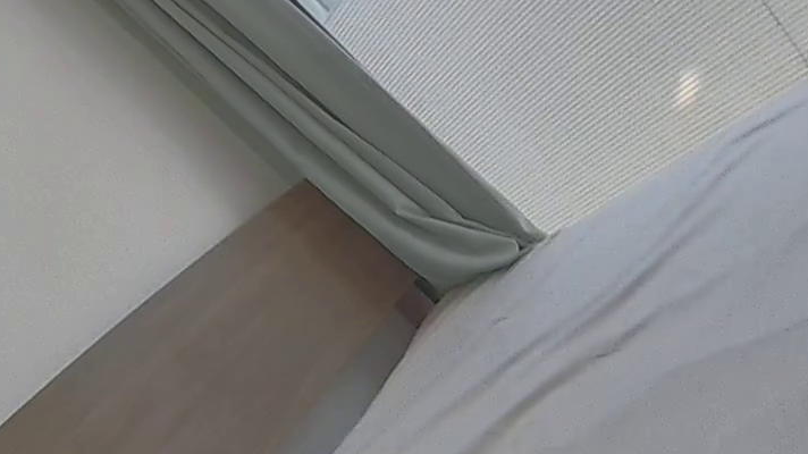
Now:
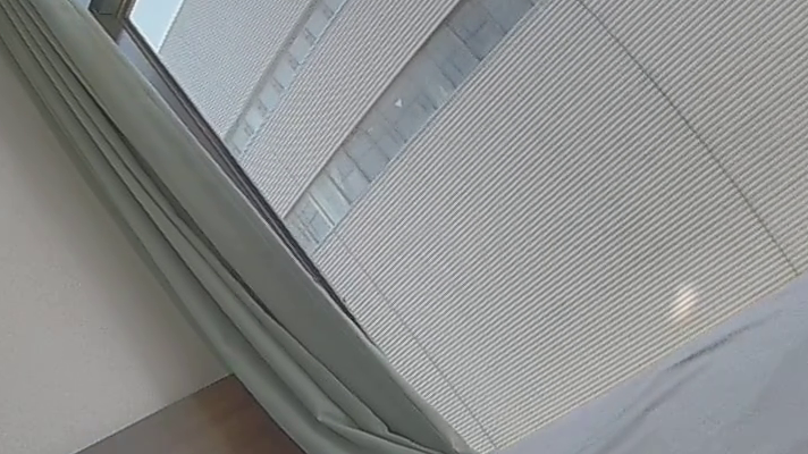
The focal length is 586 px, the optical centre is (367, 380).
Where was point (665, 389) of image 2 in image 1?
[733, 158]
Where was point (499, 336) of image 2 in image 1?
[560, 121]
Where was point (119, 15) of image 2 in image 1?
out of view
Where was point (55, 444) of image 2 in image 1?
[152, 272]
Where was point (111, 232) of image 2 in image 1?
[153, 63]
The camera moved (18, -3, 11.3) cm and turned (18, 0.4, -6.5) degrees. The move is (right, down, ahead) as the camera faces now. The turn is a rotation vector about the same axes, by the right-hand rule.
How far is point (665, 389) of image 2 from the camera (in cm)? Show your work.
In image 1: (733, 158)
Lens distortion: too large to triangulate
Depth ≈ 70.8 cm
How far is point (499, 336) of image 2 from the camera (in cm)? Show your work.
In image 1: (560, 121)
Lens distortion: too large to triangulate
Depth ≈ 117.0 cm
